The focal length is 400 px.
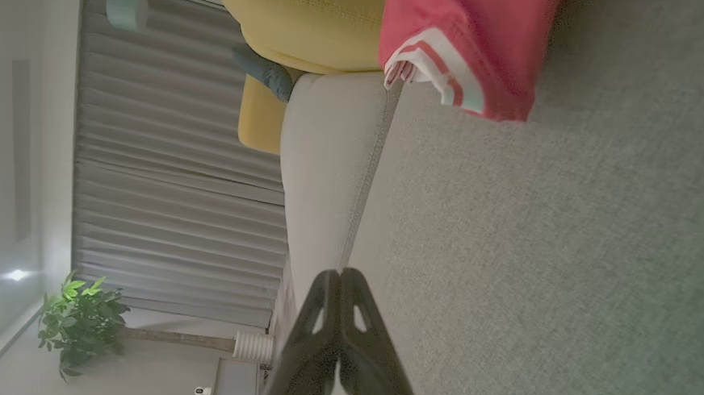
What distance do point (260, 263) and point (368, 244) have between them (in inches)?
157.15

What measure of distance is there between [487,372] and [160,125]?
398.7 cm

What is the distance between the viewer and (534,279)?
16.8 cm

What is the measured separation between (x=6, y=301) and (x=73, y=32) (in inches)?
93.93

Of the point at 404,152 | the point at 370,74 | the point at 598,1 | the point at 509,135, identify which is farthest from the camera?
the point at 370,74

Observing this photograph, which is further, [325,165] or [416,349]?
[325,165]

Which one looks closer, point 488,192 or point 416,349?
point 488,192

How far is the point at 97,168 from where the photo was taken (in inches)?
143.80

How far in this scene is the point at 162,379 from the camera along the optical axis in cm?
311.8

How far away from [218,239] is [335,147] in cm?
355.0

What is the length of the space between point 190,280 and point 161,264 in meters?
0.338

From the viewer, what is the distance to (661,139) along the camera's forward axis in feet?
0.445

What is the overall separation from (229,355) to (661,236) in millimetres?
3784

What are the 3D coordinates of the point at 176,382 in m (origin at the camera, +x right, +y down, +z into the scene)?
(-1.483, 1.556, 3.123)

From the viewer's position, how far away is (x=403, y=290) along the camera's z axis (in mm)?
273

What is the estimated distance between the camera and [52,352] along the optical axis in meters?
3.067

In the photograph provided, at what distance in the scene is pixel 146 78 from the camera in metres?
3.542

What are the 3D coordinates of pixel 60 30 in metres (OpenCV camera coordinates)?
(-2.372, -1.364, 3.274)

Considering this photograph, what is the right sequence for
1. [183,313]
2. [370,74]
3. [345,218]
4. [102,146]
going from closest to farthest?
[345,218] → [370,74] → [102,146] → [183,313]

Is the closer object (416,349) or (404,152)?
(416,349)

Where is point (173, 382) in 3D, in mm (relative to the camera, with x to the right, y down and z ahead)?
(-1507, 1552, 3113)

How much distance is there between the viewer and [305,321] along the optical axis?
0.082 metres

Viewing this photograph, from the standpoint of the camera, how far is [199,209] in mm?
3913
